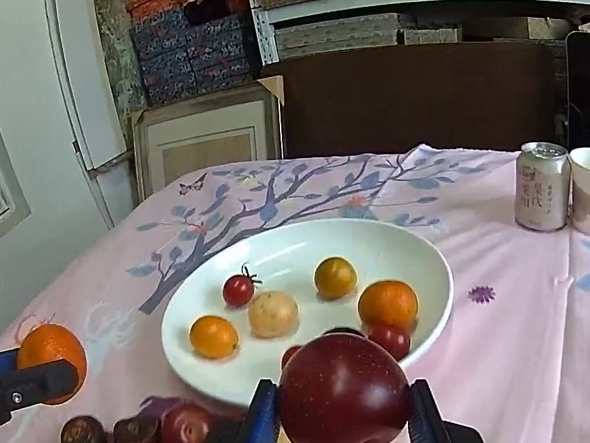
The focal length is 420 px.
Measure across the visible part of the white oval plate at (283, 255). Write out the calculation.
Real span ≈ 25.5 cm
Opposite edges: (161, 339), (450, 273)
Apparent span = √((450 - 161)² + (339 - 273)²) = 296 px
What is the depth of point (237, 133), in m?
1.30
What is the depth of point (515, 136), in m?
1.09
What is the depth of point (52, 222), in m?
1.21
